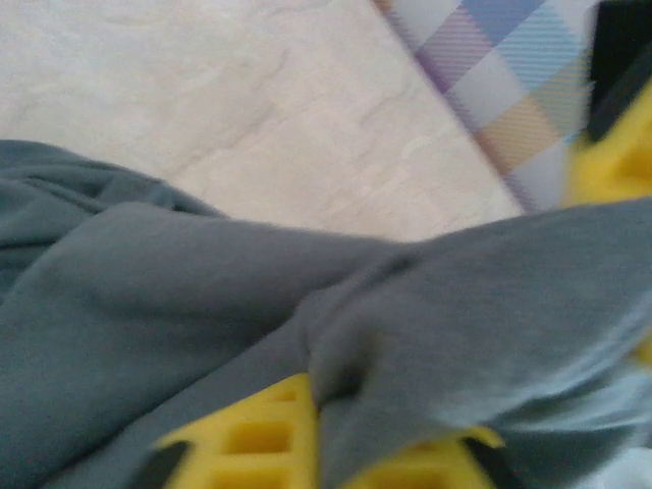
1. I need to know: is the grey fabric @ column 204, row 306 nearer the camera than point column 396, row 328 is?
no
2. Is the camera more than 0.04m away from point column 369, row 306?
yes
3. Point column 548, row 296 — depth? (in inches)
2.1in
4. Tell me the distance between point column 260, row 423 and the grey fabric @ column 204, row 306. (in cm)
5.6cm
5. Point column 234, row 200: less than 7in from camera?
no
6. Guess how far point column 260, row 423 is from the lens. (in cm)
7.0cm
